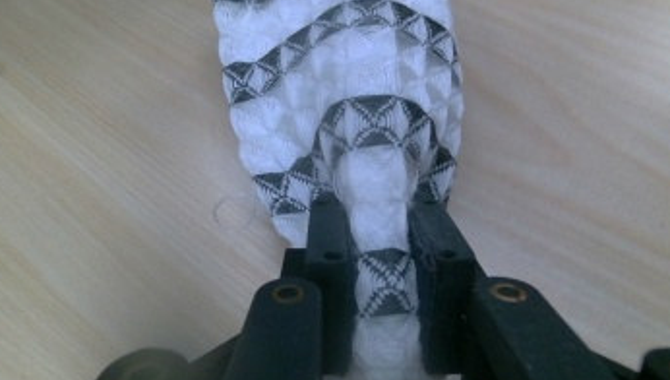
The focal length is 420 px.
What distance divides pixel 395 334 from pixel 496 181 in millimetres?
78

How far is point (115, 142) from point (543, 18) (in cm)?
16.8

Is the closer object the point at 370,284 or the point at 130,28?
the point at 370,284

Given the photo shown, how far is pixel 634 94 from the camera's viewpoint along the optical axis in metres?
0.147

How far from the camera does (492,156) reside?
141 mm

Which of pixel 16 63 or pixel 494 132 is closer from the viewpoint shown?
pixel 494 132

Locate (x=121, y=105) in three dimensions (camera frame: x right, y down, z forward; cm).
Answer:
(-8.2, -3.2, 16.1)

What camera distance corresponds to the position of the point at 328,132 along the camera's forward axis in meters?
0.095

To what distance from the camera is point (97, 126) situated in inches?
6.20

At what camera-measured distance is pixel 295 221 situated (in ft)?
0.339

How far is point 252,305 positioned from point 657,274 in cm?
12.1

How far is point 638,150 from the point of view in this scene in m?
0.138

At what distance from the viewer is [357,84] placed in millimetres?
95

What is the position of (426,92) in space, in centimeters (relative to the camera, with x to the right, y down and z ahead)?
(2.1, -2.3, 9.8)

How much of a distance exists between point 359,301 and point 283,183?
41mm

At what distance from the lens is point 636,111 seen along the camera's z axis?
144 mm

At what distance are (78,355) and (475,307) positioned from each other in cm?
11.8

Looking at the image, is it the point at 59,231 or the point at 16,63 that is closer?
the point at 59,231

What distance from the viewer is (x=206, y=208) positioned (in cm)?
14.1

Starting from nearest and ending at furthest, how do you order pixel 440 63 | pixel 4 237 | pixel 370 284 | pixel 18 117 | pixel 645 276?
pixel 370 284
pixel 440 63
pixel 645 276
pixel 4 237
pixel 18 117

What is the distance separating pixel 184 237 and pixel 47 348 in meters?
0.051

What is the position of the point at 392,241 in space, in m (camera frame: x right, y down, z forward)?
(0.011, 0.010, 0.083)

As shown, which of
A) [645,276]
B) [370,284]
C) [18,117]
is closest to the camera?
[370,284]
